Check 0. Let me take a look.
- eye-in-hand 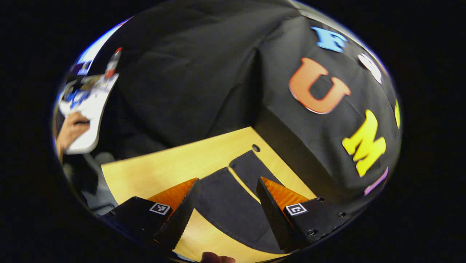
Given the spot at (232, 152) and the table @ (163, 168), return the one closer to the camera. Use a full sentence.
Of the spot at (232, 152) and the table @ (163, 168), nearest the camera position is the table @ (163, 168).

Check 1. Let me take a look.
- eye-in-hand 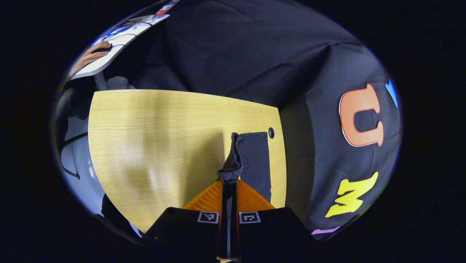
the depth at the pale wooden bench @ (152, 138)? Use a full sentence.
The distance between the camera and the pale wooden bench @ (152, 138) comes out to 18.2 cm.

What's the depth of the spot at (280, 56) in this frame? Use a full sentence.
The spot at (280, 56) lies at roughly 40.5 cm from the camera.

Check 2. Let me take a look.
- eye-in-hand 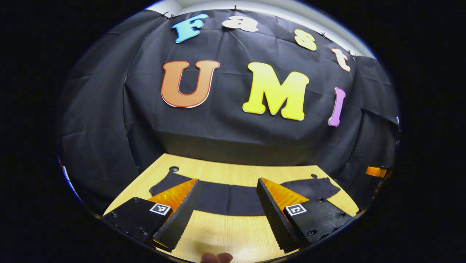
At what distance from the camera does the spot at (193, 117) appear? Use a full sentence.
The camera is separated from the spot at (193, 117) by 55.5 cm.

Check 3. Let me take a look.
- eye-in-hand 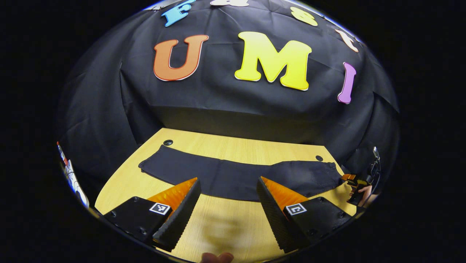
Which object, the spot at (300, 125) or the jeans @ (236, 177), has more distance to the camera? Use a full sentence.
Between the spot at (300, 125) and the jeans @ (236, 177), the one lying at greater depth is the spot at (300, 125).

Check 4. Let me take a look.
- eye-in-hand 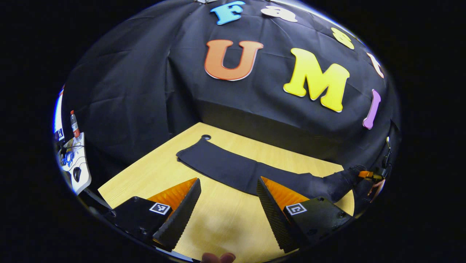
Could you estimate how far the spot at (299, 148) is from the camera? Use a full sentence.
In this image, the depth of the spot at (299, 148) is roughly 61.8 cm.

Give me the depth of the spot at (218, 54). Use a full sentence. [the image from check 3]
The camera is separated from the spot at (218, 54) by 40.3 cm.

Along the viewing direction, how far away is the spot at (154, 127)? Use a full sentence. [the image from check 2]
Along the camera's viewing axis, the spot at (154, 127) is 55.5 cm out.

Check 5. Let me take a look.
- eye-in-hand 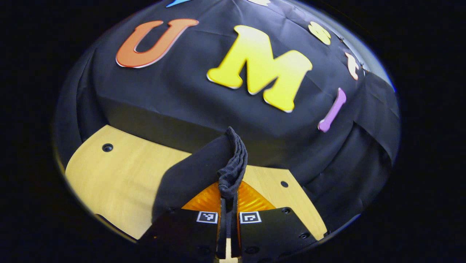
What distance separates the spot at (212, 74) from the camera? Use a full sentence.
From the lens, the spot at (212, 74) is about 30.3 cm away.

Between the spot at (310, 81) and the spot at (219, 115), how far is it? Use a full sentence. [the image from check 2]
From the spot at (219, 115) to the spot at (310, 81) it is 54.9 cm.

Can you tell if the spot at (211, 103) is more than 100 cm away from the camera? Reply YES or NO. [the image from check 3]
NO.

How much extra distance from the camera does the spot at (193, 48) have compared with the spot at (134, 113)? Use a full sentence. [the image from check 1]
The depth gap between the spot at (134, 113) and the farther spot at (193, 48) is 27.6 cm.

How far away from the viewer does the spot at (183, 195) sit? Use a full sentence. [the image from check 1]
The spot at (183, 195) appears at a camera distance of 20.6 cm.

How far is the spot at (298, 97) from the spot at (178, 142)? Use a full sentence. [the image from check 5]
The Euclidean distance from the spot at (298, 97) to the spot at (178, 142) measures 51.1 cm.

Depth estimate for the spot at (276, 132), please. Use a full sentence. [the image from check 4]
The depth of the spot at (276, 132) is 60.7 cm.

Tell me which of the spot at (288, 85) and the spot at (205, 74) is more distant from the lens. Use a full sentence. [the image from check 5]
Comparing the spot at (205, 74) and the spot at (288, 85), the more distant object is the spot at (288, 85).

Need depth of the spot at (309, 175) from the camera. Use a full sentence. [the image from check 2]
From the lens, the spot at (309, 175) is about 58.2 cm away.

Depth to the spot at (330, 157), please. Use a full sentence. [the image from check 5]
The spot at (330, 157) is at a depth of 48.7 cm.

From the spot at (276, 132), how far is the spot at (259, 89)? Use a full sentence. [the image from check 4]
The vector from the spot at (276, 132) to the spot at (259, 89) has a length of 27.2 cm.

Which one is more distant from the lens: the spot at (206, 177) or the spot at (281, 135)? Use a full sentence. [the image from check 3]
Of the spot at (206, 177) and the spot at (281, 135), the more remote from the camera is the spot at (281, 135).

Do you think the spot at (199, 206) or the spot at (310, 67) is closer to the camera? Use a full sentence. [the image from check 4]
Depth-wise, of the spot at (199, 206) and the spot at (310, 67), the nearer is the spot at (199, 206).

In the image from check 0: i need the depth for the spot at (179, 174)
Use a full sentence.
Seen from the camera, the spot at (179, 174) lies at a depth of 23.8 cm.

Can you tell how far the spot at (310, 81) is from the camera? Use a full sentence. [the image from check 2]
The spot at (310, 81) lies at roughly 48.0 cm from the camera.

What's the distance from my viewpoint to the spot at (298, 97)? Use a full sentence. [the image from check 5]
The distance from the camera to the spot at (298, 97) is 38.3 cm.

